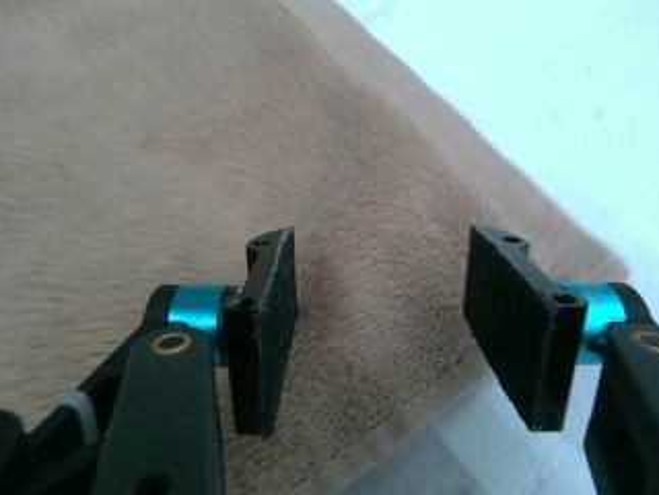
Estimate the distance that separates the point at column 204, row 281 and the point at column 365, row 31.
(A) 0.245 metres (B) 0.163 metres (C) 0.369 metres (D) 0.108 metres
D
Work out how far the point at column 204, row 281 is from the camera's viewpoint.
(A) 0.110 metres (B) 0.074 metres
A
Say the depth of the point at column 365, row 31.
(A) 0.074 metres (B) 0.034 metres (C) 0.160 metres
C
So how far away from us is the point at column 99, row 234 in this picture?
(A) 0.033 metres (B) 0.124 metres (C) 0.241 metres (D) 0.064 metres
B
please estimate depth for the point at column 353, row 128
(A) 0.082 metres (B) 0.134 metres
B
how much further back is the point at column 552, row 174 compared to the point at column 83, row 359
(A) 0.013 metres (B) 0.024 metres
B
